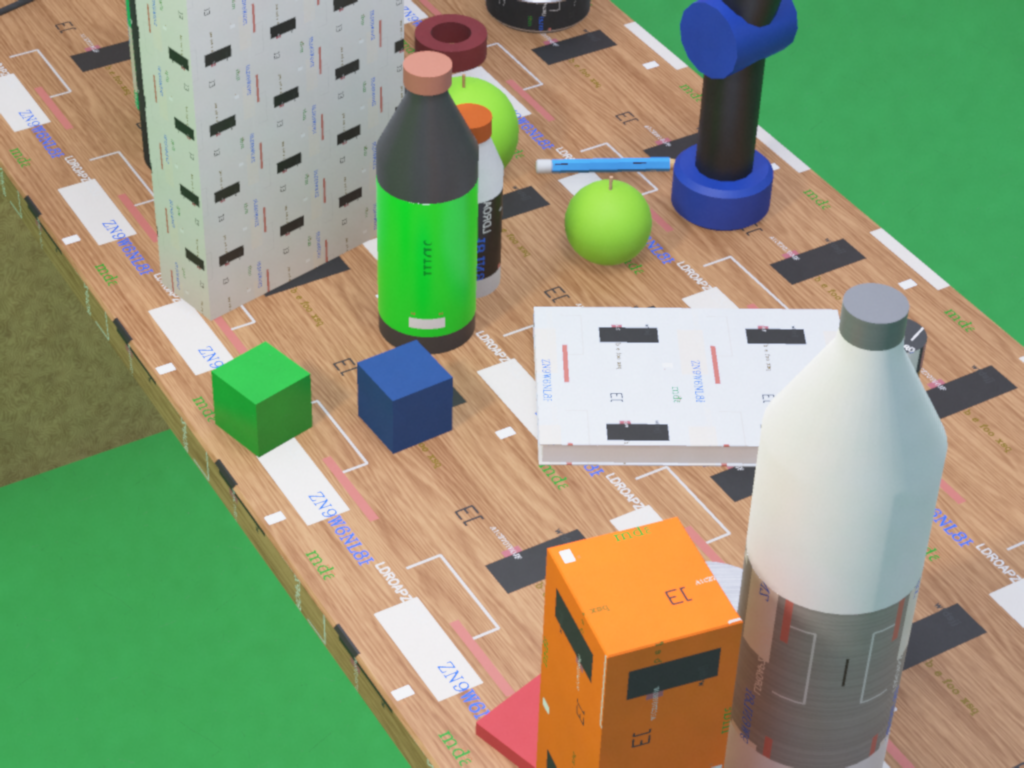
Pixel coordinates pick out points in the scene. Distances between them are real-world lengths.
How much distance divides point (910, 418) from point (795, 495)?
6.4 centimetres

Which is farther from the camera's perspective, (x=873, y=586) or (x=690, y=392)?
(x=690, y=392)

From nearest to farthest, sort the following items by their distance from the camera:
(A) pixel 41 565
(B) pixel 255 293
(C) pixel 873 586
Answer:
1. (C) pixel 873 586
2. (B) pixel 255 293
3. (A) pixel 41 565

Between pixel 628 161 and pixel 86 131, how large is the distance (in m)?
0.403

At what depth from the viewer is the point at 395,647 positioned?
4.137 ft

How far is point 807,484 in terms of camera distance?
3.383 ft

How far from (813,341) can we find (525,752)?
0.396m

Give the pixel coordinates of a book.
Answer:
(665, 381)

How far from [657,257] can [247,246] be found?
28.8 centimetres

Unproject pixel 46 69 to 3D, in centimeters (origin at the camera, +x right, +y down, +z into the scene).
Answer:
(-35.9, -24.3, 171.7)

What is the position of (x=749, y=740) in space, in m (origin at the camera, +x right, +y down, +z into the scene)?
(0.123, 0.185, 1.157)

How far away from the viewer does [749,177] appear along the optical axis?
1568 mm

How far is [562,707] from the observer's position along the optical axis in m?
1.086

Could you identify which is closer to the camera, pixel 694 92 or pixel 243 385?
pixel 243 385

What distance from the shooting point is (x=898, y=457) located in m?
1.024

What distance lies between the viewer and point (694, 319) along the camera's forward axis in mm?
1471

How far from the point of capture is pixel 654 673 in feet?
3.347

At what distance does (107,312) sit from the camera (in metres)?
1.490

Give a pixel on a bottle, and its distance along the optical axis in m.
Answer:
(836, 547), 1.046 m
